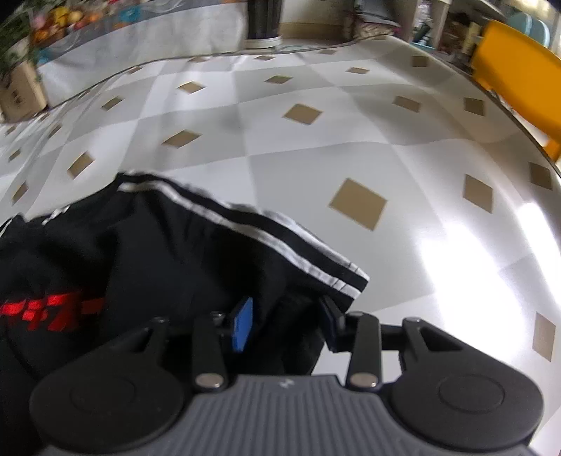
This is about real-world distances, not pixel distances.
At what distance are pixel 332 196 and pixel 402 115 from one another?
21.9cm

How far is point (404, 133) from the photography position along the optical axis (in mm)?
304

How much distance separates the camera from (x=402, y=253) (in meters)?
0.199

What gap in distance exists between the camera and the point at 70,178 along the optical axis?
0.913 ft

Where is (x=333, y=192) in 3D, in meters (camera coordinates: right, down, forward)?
(0.042, -0.045, 0.228)

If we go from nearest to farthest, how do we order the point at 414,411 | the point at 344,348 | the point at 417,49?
1. the point at 414,411
2. the point at 344,348
3. the point at 417,49

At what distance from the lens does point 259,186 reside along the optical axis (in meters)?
0.229

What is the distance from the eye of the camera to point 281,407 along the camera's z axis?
48 millimetres

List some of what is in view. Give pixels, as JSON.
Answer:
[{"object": "yellow chair", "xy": [518, 70]}]

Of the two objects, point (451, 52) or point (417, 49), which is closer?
point (417, 49)

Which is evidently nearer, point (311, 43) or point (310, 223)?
point (310, 223)

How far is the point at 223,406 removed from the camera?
4.6cm

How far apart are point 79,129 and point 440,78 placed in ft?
2.412

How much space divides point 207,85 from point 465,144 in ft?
1.533

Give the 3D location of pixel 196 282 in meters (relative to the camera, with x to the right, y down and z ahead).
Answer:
(-0.052, 0.023, 0.144)

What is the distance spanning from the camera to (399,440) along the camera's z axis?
35mm

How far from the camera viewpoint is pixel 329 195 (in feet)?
0.740

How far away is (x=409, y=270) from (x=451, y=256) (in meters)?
0.053
